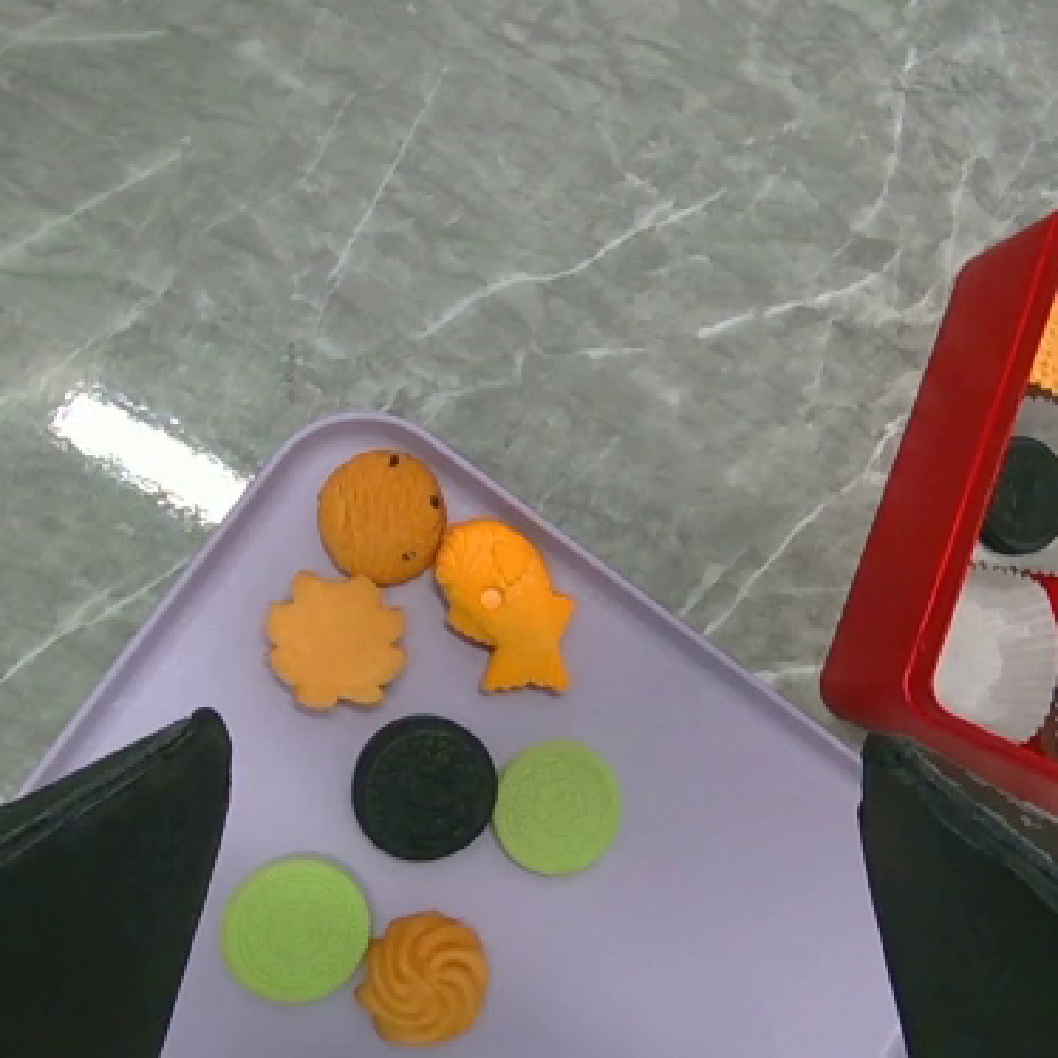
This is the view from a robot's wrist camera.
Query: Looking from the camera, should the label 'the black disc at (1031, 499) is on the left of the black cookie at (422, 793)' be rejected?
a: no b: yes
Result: b
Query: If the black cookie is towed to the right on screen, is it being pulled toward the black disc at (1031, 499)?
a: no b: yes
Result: b
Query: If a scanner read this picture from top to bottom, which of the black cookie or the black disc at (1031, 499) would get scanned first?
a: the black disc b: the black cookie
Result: a
